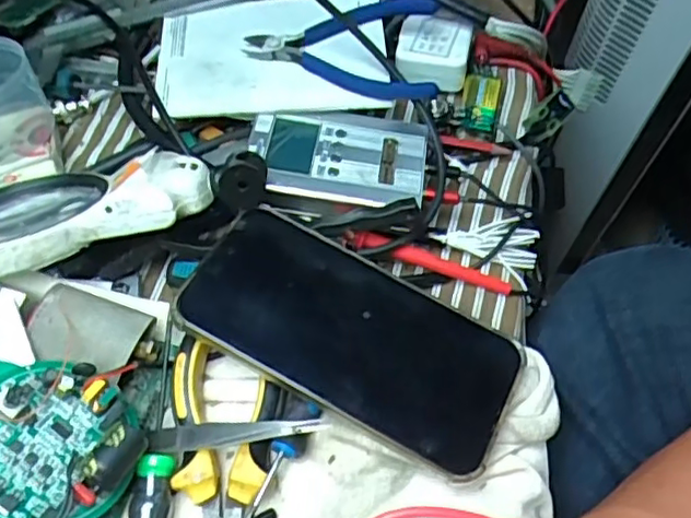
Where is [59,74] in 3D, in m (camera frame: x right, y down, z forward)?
(-0.176, -0.113, 0.410)

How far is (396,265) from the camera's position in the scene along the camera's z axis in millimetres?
393

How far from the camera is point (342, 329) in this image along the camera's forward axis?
32.4 cm

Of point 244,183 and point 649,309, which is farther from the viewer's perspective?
point 649,309

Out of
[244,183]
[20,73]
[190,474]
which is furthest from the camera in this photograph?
[20,73]

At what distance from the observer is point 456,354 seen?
328 millimetres

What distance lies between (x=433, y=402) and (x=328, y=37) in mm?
221

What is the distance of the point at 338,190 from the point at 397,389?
11.6 centimetres

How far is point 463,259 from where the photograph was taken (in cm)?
40.0

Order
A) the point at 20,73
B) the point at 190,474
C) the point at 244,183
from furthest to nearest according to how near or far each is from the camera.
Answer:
the point at 20,73
the point at 244,183
the point at 190,474

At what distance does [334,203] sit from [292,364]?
98mm

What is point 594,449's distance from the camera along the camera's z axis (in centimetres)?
37.9

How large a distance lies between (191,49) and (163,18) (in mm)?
37

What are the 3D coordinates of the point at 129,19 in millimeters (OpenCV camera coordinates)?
(-139, -154, 427)

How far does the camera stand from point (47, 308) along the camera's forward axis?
31.3 centimetres

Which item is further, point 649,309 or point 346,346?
point 649,309

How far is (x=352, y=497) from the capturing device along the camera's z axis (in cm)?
31.0

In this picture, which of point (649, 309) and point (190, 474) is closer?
point (190, 474)

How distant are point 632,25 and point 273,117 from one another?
1.826 feet

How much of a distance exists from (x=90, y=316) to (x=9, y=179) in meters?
0.118

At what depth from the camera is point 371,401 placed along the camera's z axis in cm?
31.0

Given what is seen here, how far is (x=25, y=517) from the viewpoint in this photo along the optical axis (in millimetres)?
268

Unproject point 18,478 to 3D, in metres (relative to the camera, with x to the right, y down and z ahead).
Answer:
(-0.134, 0.090, 0.273)
